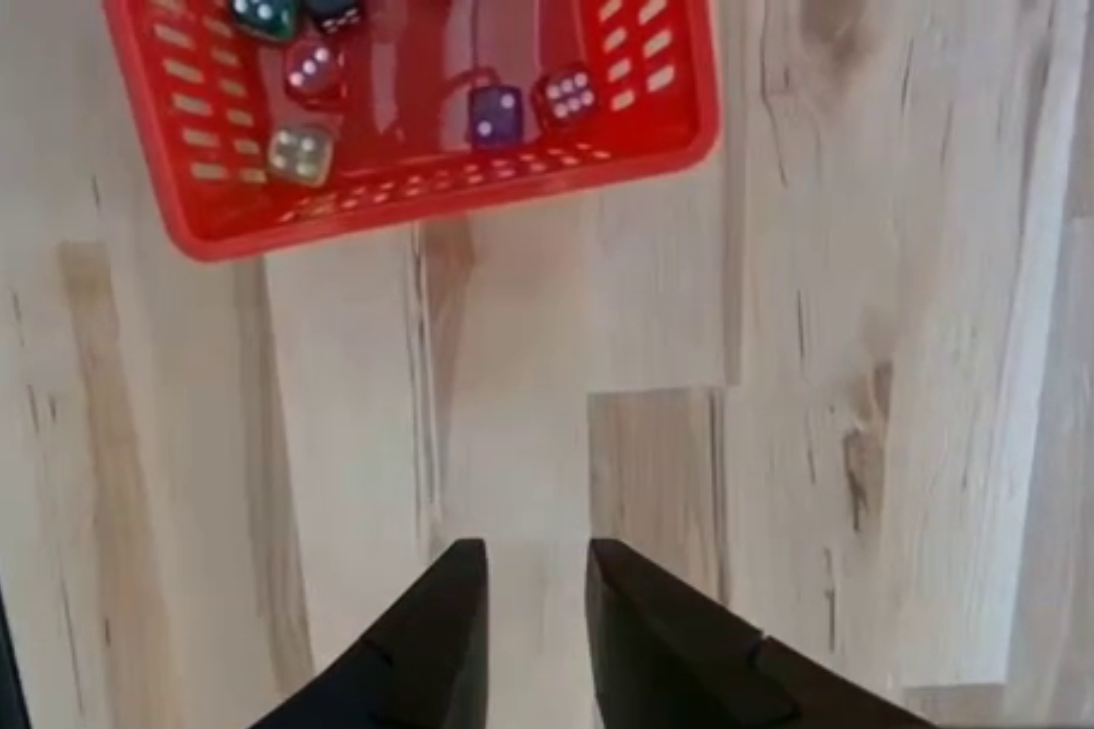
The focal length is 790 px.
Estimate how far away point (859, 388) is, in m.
0.226
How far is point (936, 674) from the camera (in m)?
0.248
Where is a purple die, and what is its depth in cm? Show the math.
Position in the image: (496, 121)
Edge pixels: (496, 85), (496, 145)
Apparent span = 145 - 85 = 60 px
Real span: about 1.4 cm
Depth = focal length * real span / apparent span = 790 * 1.4 / 60 = 18.4 cm
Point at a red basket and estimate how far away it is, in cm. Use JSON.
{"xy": [438, 46], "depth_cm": 20.1}
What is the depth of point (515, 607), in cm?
24.3
